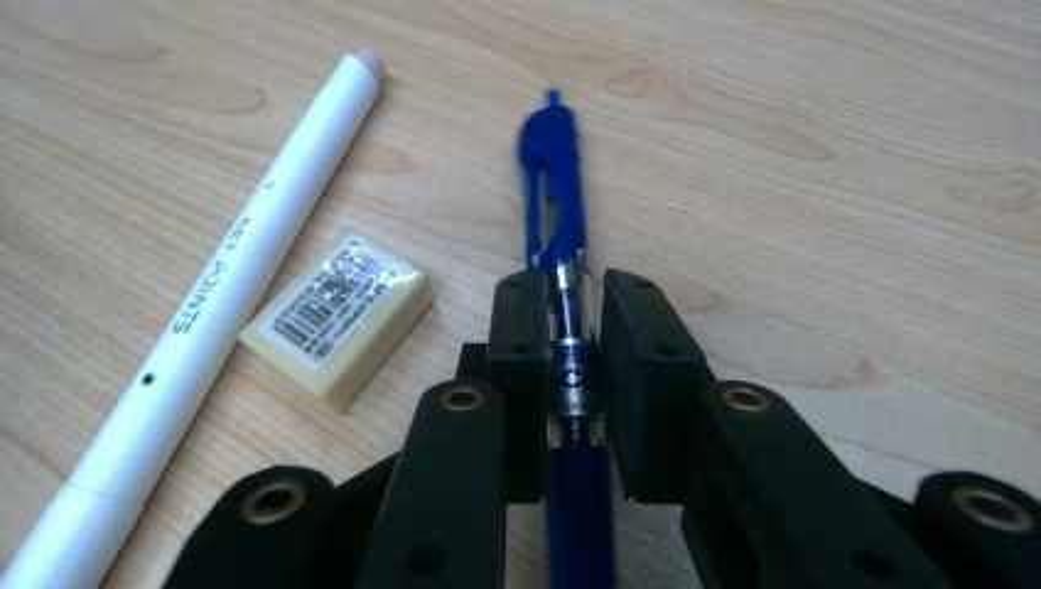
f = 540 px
Find the depth of the white marker at 207,305. [mm] Digits only.
105
At what distance from the camera does the blue pen at 556,209 appear? [mm] Digits only.
108
20 millimeters: is the small cream eraser at 335,317 wider than that?
yes
The white marker at 207,305 from the small cream eraser at 335,317, distance? [mm] Digits only.
26
What depth would a depth sensor at the camera report for the small cream eraser at 335,317? [mm] Digits only.
102
